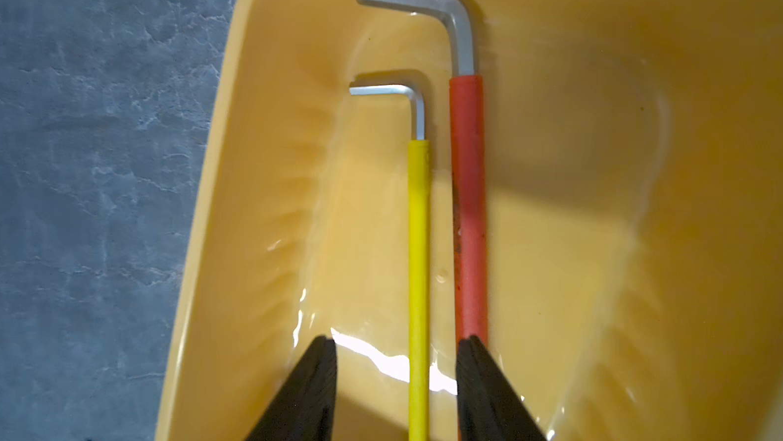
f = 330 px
How much do I need to move up or down, in my own frame, to center the gripper on the shallow yellow plastic storage box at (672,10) in centimeters?

up by 8.3cm

right shift needed to reach the shallow yellow plastic storage box? Return a boolean.

true

